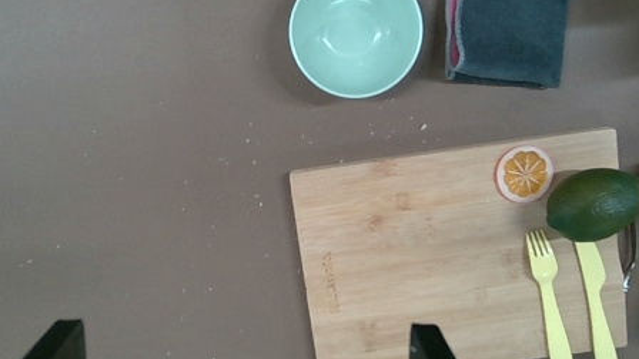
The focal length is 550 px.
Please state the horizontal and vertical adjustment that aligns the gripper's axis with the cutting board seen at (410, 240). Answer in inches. In the gripper's frame, pointing the fingers straight at the cutting board seen at (410, 240) calls for a shift of 5.4 inches right and 3.6 inches down.
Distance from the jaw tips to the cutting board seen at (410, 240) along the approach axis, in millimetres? Measured along the approach axis, the fingertips are short of the cutting board seen at (410, 240) by 389 millimetres.
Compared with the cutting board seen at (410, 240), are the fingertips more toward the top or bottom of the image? The fingertips are nearer the bottom of the image than the cutting board seen at (410, 240).
